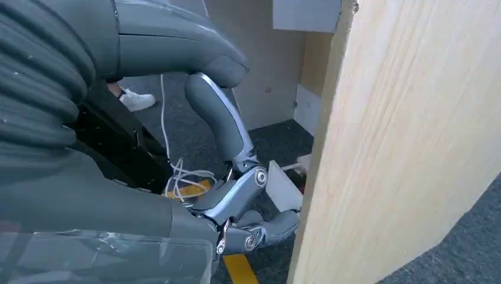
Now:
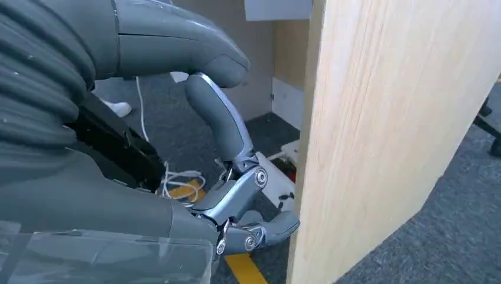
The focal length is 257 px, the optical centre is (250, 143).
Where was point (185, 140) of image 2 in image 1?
[202, 139]
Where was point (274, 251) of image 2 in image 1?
[276, 266]
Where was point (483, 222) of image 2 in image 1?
out of view
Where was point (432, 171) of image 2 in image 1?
[457, 206]
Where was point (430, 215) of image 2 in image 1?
[450, 251]
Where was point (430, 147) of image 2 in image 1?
[458, 181]
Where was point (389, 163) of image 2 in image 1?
[409, 196]
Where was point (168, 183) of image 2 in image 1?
[179, 181]
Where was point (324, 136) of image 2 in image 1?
[338, 165]
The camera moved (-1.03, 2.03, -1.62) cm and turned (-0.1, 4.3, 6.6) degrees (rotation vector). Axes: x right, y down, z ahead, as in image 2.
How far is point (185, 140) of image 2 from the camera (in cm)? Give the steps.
Match in image 1: (202, 139)
Lens distortion: small
With the camera's turn undone = (202, 139) rotated by (0.1, -4.3, -6.6) degrees = (182, 145)
Disparity in y = 145 - 140 = 5 px, too small to triangulate
Depth by eye ≈ 109.4 cm
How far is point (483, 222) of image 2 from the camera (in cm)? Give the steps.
Match in image 1: out of view, so can't triangulate
Depth by eye ≈ 77.9 cm
